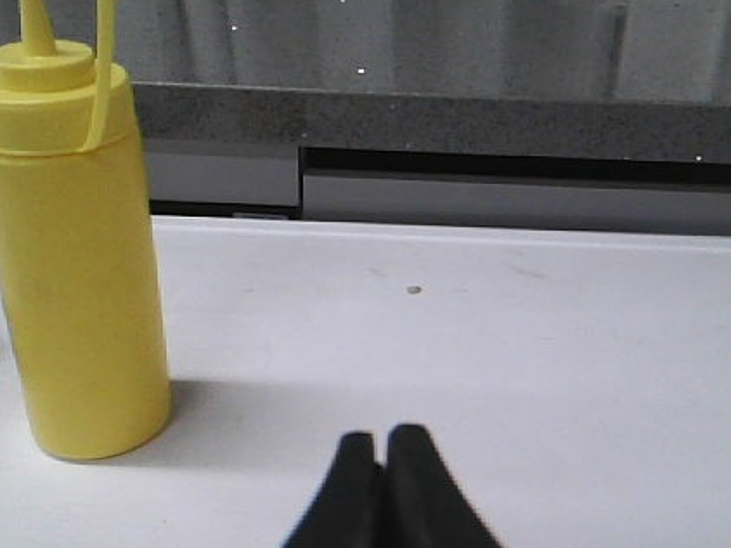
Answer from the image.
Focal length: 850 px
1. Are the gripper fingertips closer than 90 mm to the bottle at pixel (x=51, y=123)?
nope
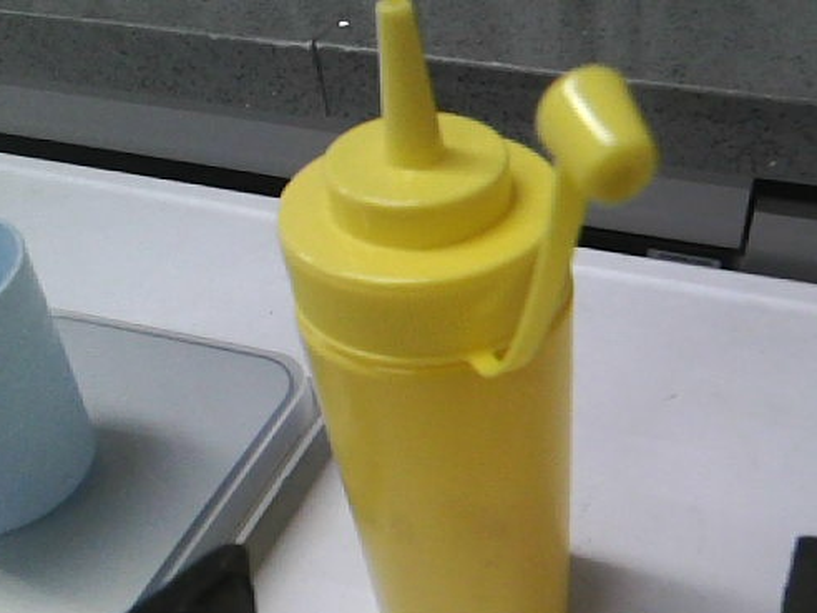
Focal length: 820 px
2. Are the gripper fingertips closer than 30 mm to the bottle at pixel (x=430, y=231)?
nope
